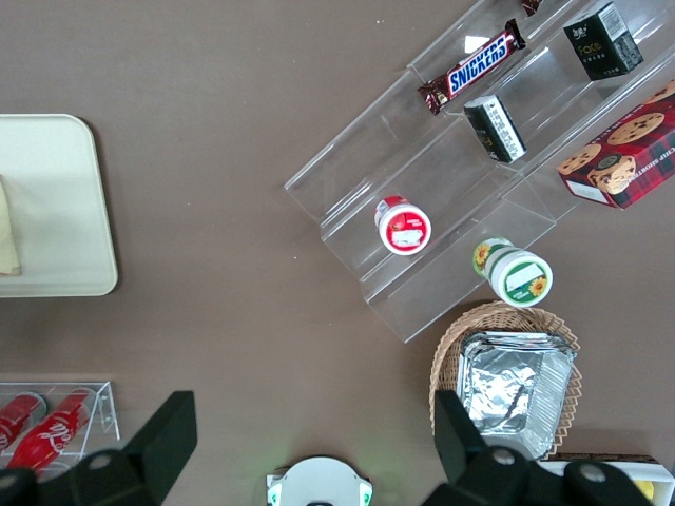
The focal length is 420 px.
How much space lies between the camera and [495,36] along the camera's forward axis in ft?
1.664

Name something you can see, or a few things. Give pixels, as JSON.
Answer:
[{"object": "sandwich", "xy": [6, 242]}, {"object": "tray", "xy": [53, 201]}]

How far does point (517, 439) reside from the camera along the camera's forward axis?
2.241 feet

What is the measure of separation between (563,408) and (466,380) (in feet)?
0.530

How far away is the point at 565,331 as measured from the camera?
60.7 cm

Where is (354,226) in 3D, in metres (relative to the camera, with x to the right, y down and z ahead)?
(0.015, -0.033, 0.588)

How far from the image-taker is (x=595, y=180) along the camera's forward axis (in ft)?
1.383

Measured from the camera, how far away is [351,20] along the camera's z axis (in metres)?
0.521

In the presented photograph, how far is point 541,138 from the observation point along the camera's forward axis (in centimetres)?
55.7

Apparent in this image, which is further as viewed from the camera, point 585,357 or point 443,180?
point 585,357

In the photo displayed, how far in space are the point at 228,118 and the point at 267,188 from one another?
0.337ft

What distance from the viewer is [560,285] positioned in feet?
2.094

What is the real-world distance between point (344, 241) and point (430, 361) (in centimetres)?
24.8

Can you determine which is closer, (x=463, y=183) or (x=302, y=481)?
(x=463, y=183)

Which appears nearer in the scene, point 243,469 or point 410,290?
point 410,290

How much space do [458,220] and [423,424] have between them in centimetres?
36.4

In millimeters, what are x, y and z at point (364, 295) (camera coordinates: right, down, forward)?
(30, 68, 624)

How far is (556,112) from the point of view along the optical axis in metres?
0.559
